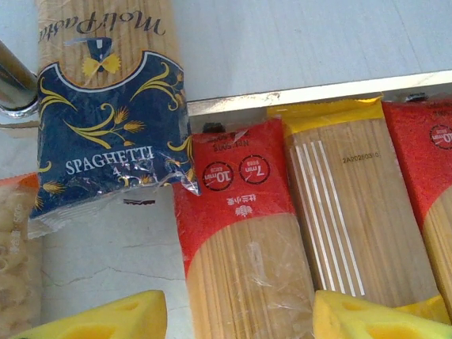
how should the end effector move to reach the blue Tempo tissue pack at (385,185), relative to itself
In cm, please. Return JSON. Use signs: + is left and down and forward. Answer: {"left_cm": null, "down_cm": null, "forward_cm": null}
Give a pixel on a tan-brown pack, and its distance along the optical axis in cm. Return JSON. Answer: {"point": [108, 119], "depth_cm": 14.5}
